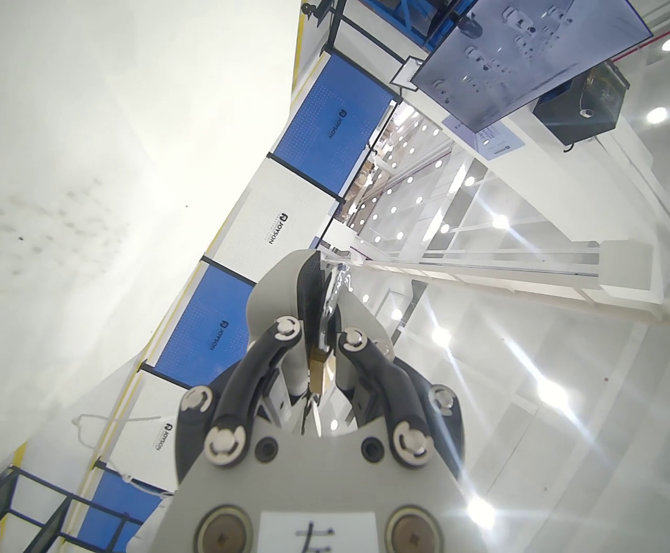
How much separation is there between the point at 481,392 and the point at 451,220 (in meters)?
3.081

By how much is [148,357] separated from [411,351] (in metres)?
4.317

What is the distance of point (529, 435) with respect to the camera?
11.784 feet

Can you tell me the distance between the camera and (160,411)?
2993 millimetres

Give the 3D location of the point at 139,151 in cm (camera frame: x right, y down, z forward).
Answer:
(-14.2, -9.6, 18.3)

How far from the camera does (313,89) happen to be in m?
2.953

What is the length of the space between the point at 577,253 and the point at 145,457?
6.677 meters

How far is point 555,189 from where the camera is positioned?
9.737 ft

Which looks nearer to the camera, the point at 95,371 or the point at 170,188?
the point at 170,188

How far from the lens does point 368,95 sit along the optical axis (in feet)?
10.043

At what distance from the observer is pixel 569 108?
2.155 m

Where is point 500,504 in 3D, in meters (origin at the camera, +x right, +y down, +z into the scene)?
(2.661, 3.444, 3.475)

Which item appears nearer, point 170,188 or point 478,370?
point 170,188

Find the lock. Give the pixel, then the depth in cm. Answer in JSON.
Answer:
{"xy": [336, 294], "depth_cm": 12.1}

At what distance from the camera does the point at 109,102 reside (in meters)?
0.135

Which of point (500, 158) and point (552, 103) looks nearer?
point (552, 103)

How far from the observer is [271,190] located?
3010 millimetres

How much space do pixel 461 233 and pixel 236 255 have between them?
3982 millimetres
